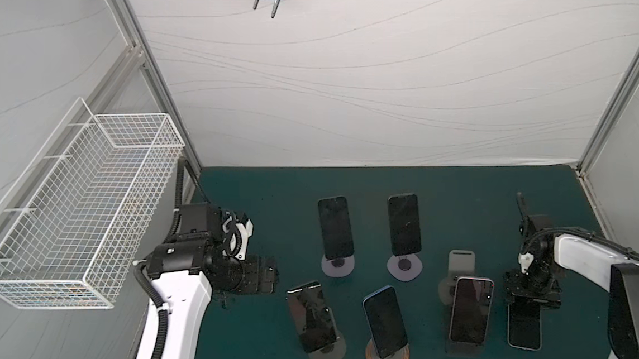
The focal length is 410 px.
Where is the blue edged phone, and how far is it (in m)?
(382, 313), 0.784 m
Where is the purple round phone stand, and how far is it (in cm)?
(404, 268), 102.3 cm
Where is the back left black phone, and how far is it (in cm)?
(336, 230), 96.0 cm
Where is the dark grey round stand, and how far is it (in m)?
(331, 355), 0.879 m
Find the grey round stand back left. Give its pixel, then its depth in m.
(343, 267), 1.023 m
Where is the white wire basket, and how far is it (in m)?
(75, 226), 0.704 m
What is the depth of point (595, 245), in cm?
64.1
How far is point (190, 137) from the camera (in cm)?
117.4
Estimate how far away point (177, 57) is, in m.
0.997
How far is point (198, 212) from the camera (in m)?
0.619
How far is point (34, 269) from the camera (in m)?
0.636
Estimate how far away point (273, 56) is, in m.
0.996
